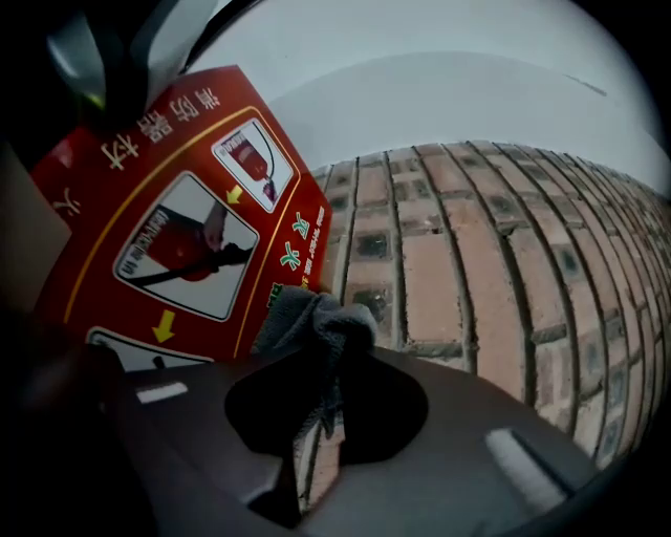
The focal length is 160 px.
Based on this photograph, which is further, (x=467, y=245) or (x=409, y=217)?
(x=409, y=217)

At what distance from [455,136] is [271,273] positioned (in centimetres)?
40.7

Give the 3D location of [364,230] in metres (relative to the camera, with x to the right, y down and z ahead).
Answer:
(0.040, -0.042, 0.196)

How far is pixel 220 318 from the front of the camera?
0.236 ft

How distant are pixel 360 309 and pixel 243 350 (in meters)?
0.079

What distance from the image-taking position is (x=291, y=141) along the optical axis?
0.985ft

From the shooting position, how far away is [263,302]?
104mm

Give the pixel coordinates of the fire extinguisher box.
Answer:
(178, 224)

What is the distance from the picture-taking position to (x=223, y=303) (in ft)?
0.246

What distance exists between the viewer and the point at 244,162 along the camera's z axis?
0.090 m

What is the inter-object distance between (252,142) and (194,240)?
8.5 centimetres

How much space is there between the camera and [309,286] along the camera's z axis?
5.68 inches

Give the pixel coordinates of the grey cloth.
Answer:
(314, 319)

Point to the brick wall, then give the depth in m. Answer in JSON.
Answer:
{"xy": [472, 261], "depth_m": 0.125}

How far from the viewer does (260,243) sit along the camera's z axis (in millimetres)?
103

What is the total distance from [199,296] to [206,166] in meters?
0.070

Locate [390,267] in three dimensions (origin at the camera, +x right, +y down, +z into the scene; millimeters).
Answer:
(60, 4, 158)

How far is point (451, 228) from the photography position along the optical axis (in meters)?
0.150

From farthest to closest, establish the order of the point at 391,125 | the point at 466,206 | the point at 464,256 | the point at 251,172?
the point at 391,125, the point at 466,206, the point at 464,256, the point at 251,172

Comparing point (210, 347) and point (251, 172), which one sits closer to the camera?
point (210, 347)
